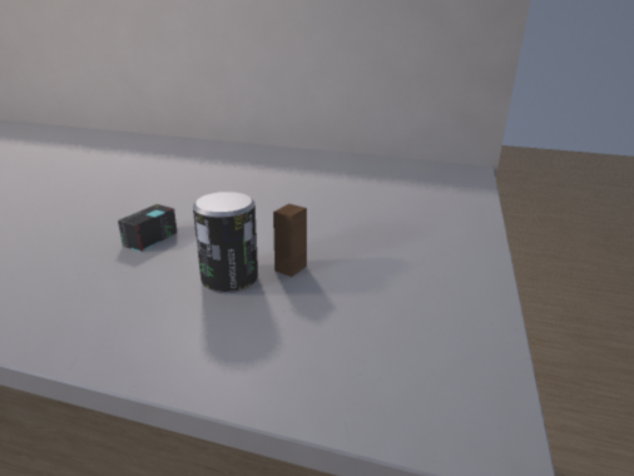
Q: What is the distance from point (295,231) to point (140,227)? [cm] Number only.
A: 23.5
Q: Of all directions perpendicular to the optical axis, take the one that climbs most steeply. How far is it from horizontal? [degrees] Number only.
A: 64
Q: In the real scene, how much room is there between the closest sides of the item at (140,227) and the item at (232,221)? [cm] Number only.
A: 12.3
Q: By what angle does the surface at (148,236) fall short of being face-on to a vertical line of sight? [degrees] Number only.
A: 90
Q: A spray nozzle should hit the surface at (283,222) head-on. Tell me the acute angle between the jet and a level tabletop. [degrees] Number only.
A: 1
